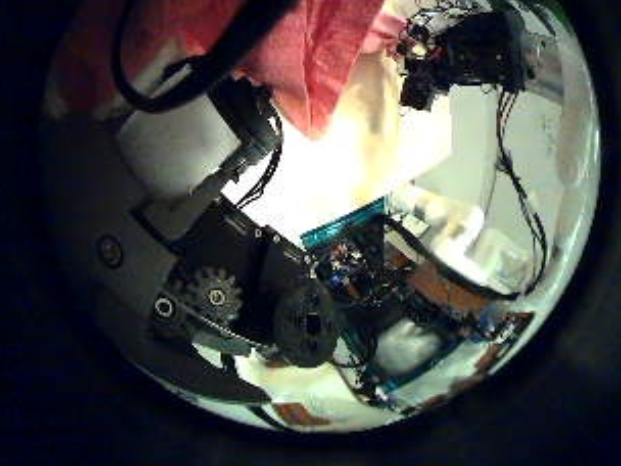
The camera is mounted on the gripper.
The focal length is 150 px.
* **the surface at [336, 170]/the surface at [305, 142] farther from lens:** The surface at [336, 170].
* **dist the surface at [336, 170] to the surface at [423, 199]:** 29.3 centimeters.
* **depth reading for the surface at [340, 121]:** 28.3 centimeters.
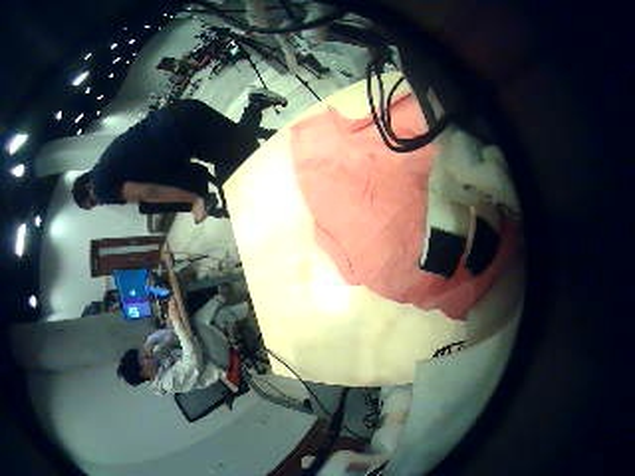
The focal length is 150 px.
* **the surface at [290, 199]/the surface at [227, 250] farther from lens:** The surface at [227, 250].
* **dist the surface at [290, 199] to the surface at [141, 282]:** 165.0 centimeters.
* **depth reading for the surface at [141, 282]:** 129.6 centimeters.
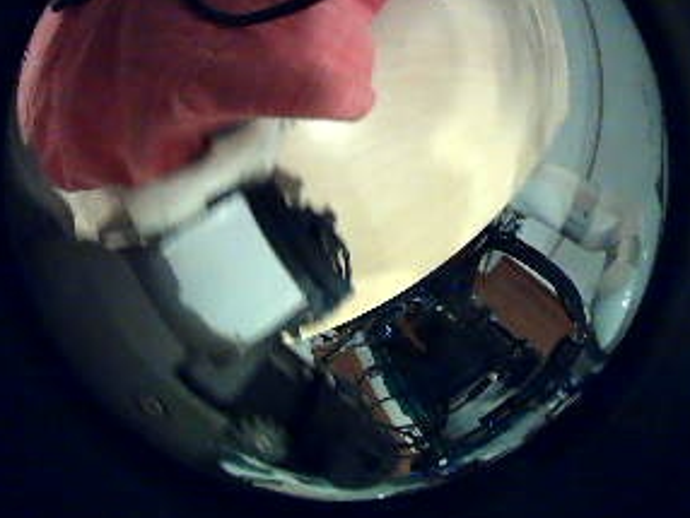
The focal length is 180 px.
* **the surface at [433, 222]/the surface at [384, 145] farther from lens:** The surface at [433, 222].
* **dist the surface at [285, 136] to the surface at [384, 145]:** 4.1 centimeters.
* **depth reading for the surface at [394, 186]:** 8.1 centimeters.
